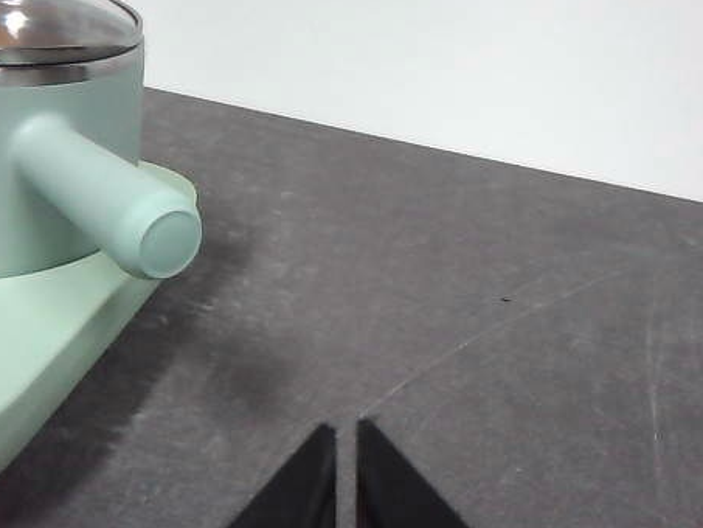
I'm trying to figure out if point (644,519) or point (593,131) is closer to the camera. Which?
Point (644,519)

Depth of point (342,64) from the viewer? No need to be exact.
69 centimetres

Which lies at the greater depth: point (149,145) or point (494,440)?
Point (149,145)

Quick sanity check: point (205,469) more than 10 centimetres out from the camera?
Yep

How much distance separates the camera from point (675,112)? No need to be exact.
66 centimetres

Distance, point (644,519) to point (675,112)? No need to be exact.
47 centimetres

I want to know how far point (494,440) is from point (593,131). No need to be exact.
44 centimetres

